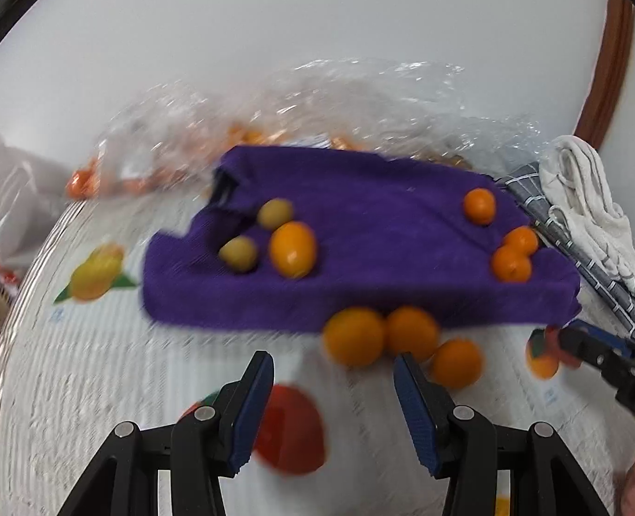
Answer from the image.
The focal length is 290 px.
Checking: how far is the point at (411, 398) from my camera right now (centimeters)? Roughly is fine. About 8cm
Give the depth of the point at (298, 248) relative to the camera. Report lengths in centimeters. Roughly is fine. About 19cm
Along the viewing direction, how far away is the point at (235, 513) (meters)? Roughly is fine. About 0.09m
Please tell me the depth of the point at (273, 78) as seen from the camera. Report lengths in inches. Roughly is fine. About 13in
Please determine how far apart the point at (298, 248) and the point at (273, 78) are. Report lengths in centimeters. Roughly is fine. About 28cm
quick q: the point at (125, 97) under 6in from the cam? Nope
